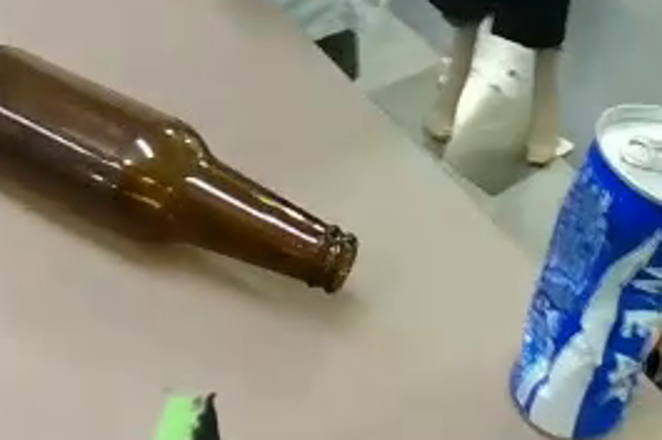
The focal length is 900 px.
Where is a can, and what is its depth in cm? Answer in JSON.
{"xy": [655, 191], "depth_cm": 27.0}
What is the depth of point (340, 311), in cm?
36.8
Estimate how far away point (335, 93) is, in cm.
48.7
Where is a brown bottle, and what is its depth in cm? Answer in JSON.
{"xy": [51, 128], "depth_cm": 35.2}
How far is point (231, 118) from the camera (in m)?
0.450
